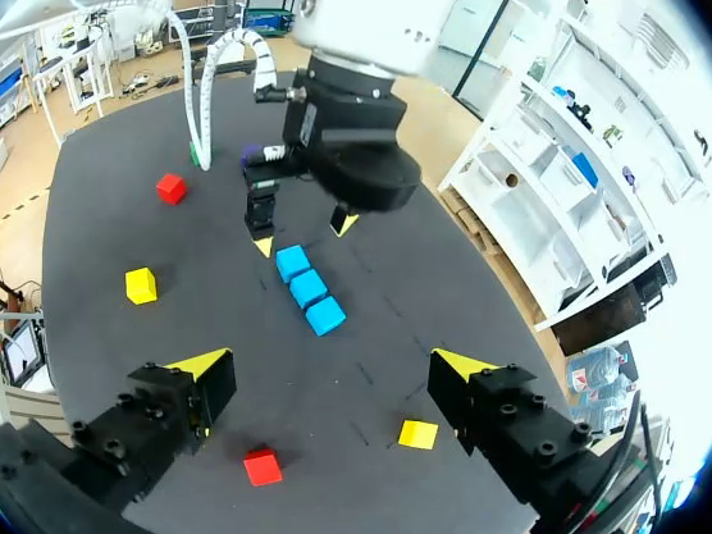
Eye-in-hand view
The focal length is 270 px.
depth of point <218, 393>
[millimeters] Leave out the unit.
86
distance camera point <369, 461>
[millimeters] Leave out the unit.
249
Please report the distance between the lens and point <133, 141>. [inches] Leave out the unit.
13.4
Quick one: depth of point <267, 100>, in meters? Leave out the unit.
0.137
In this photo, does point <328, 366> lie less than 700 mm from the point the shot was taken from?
yes
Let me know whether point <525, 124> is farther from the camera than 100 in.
no
